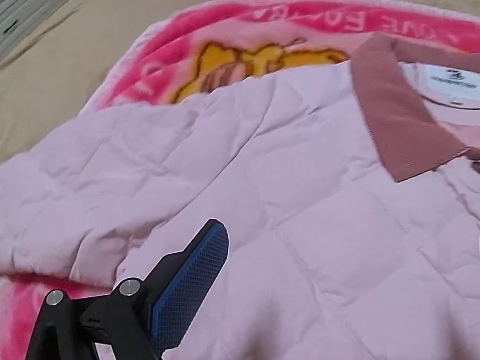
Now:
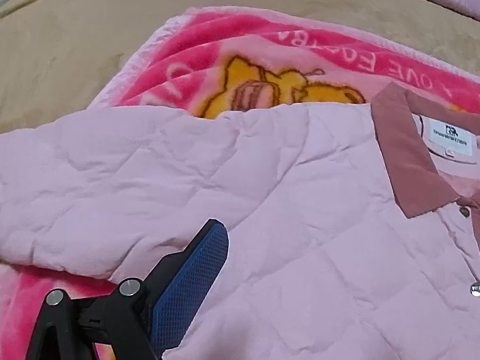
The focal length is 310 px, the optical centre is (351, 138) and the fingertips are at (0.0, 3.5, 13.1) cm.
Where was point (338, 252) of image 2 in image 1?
[301, 233]
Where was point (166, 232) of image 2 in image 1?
[112, 224]
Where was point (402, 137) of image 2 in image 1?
[386, 87]
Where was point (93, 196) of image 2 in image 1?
[61, 199]
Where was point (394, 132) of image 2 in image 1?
[376, 83]
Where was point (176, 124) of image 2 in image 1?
[135, 115]
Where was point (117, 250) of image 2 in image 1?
[70, 246]
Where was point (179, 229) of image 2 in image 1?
[124, 219]
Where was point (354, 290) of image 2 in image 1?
[321, 280]
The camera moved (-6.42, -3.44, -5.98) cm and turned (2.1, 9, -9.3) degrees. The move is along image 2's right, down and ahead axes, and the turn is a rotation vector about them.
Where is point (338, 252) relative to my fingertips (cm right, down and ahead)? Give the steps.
In image 1: (301, 233)
Lens distortion: small
Corrected for the turn = (301, 233) rotated by (-2.1, -9, 9.3) degrees = (232, 236)
Parallax in x = 232 − 338 = -106 px
Pixels from centre = 232 − 351 = -119 px
Depth = (focal length × move right − pixels from centre × move ahead) / parallax = (310 × (-6.42) − (-119) × (-5.98)) / (-106) = (-1990.2 − 711.62) / (-106) = -2701.82 / (-106) = 25.5 cm
Right of the camera ≈ -1.1 cm
Down from the camera ≈ 9.9 cm
From the fingertips = (right, down, depth) − fingertips = (-1.1, 9.9, 25.5) − (0.0, 3.5, 13.1) = (-1.1, 6.4, 12.4) cm
Would closing now pinch that exact spot? no
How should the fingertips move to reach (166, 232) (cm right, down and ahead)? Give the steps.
In image 1: (112, 224)
Lens distortion: too large to triangulate
Depth by eye ≈ 19.4 cm
Right of the camera ≈ -13.9 cm
Down from the camera ≈ 7.0 cm
From the fingertips = (right, down, depth) − fingertips = (-13.9, 7.0, 19.4) − (0.0, 3.5, 13.1) = (-13.9, 3.5, 6.3) cm
Would closing now pinch that exact spot? no
